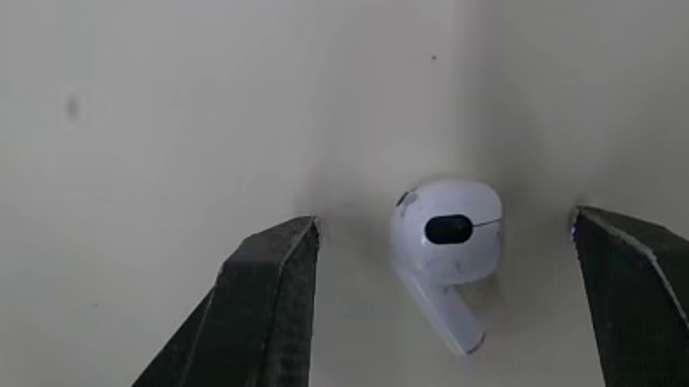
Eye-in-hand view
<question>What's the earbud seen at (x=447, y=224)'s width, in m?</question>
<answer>Something like 0.015 metres.</answer>
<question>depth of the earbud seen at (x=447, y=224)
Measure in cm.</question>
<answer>Close to 10.0 centimetres.</answer>
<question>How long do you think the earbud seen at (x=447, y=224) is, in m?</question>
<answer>Around 0.026 metres long.</answer>
